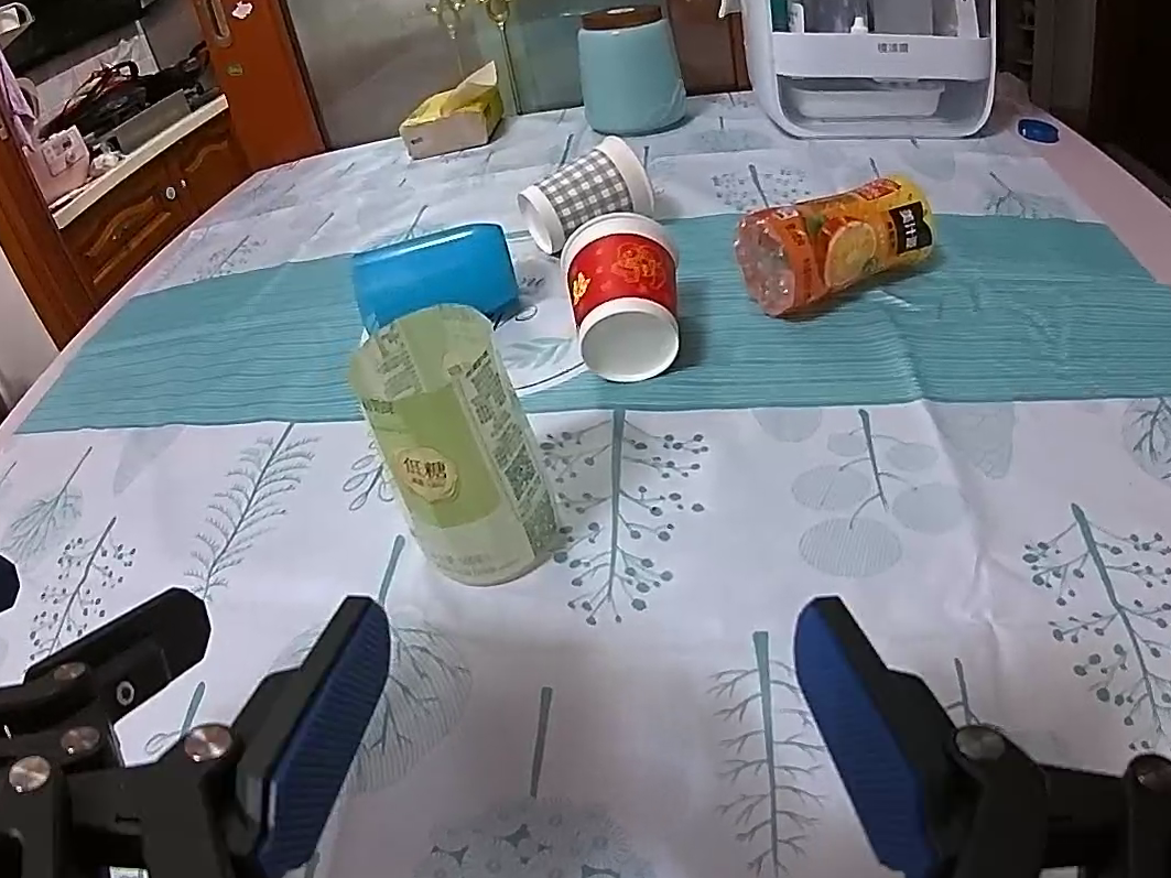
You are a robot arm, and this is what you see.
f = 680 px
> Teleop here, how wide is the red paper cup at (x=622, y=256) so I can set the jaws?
5.5 centimetres.
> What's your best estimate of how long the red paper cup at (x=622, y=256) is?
9.7 centimetres.
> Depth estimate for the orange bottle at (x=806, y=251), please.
35.7 centimetres.
